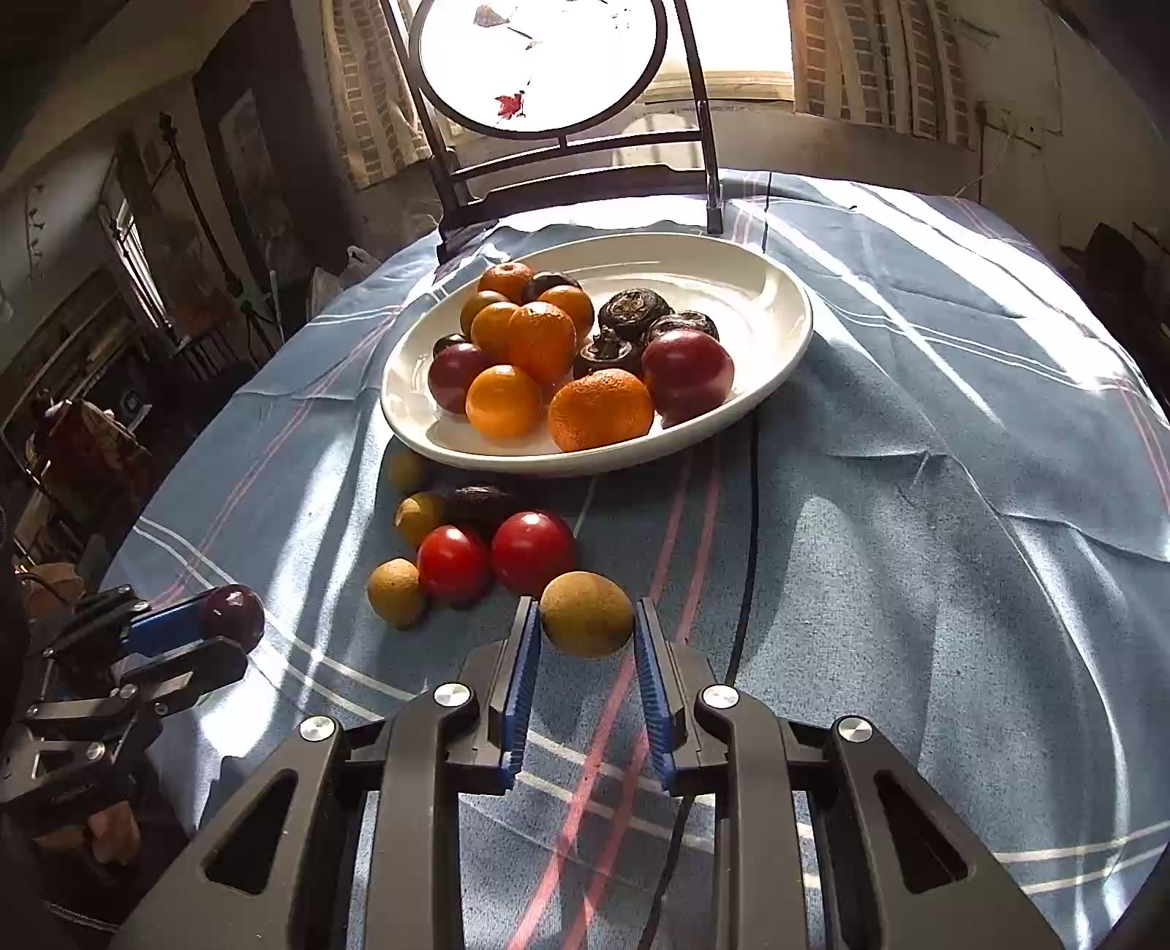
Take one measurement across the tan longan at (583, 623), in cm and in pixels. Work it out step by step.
Actual size: about 2.4 cm
Opposite edges: (577, 655), (595, 574)
Size in the image = sqrt((595 - 577)^2 + (655 - 574)^2) = 83 px
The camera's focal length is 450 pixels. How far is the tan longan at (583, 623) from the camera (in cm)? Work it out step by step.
Depth = focal length * actual size / size in the image = 450 * 2.4 / 83 = 13.0 cm
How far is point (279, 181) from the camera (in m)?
1.024
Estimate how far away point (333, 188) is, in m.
1.158
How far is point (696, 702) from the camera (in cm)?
8.0
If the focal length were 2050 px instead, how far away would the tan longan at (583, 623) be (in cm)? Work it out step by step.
Depth = focal length * actual size / size in the image = 2050 * 2.4 / 83 = 59.3 cm
